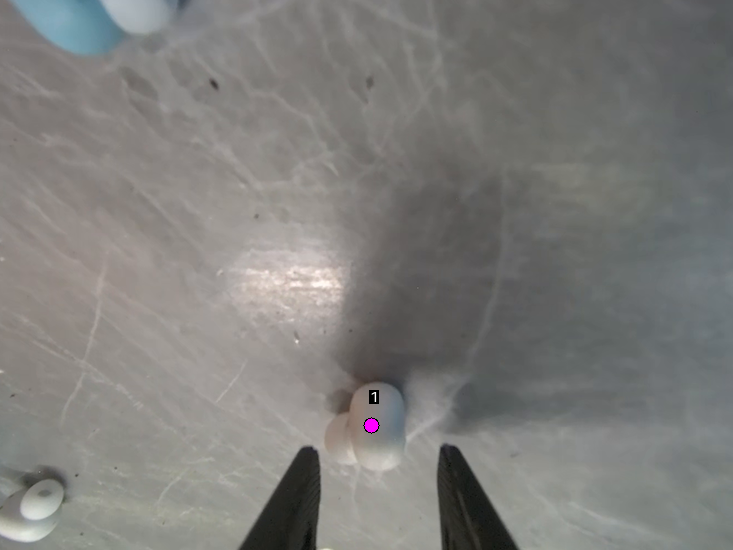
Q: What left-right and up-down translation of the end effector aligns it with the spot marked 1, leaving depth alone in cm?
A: Go 0.0 centimeters left and 1.2 centimeters up.
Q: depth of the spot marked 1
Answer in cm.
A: It's about 9.0 centimeters away.
